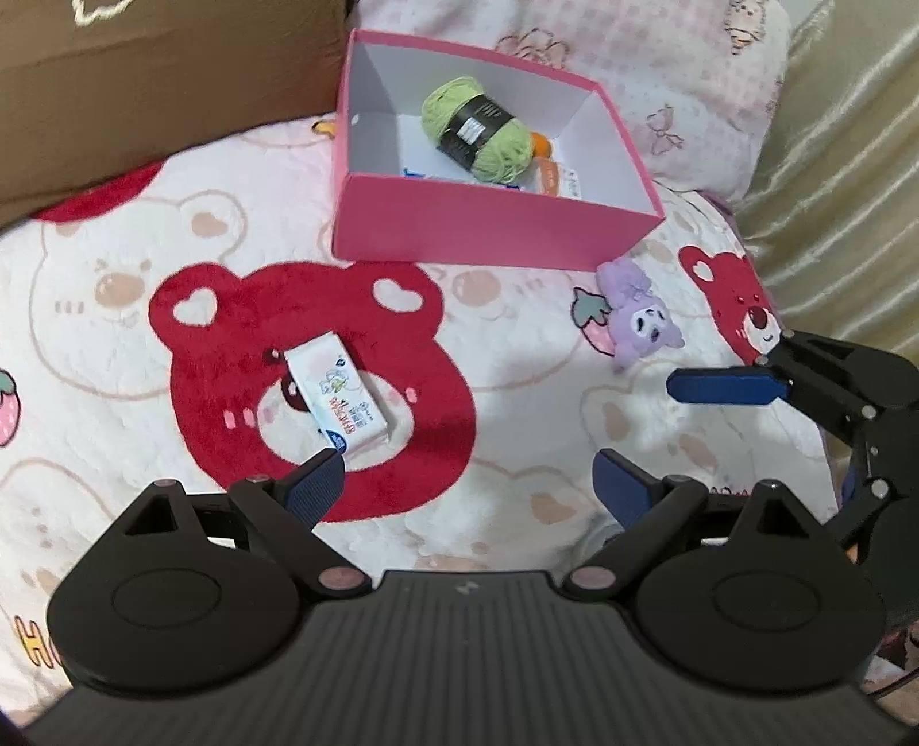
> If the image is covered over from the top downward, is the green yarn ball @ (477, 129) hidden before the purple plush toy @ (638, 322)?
Yes
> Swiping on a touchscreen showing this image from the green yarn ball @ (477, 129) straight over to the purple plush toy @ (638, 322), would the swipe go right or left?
Right
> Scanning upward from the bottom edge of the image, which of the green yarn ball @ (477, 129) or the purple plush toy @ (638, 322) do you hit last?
The green yarn ball
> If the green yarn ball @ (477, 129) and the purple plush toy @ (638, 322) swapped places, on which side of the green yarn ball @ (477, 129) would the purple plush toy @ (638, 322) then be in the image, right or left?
Left
